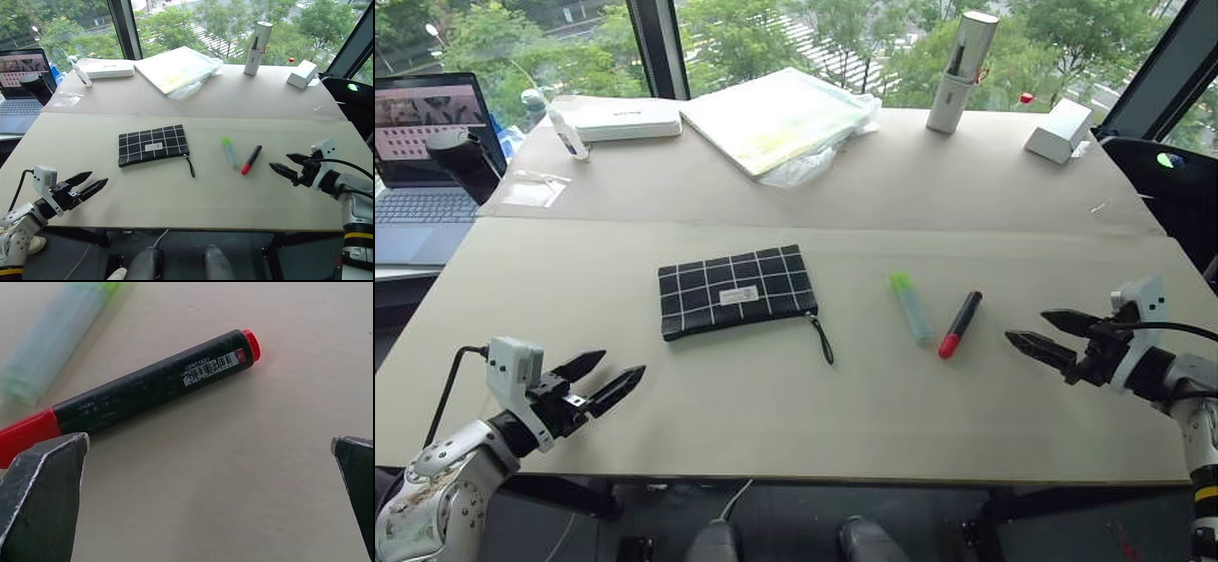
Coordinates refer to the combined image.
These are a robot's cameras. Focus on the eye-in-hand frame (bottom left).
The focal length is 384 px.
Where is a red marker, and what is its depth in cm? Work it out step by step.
Pixel: (124, 394)
Edges: (113, 379), (129, 418)
Span in the image = sqrt((129 - 113)**2 + (418 - 379)**2) = 42 px
True span ~ 1.8 cm
Depth = focal length * true span / span in the image = 384 * 1.8 / 42 = 16.5 cm
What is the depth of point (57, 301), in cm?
19.6
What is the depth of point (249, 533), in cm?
12.6
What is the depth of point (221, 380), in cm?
16.6
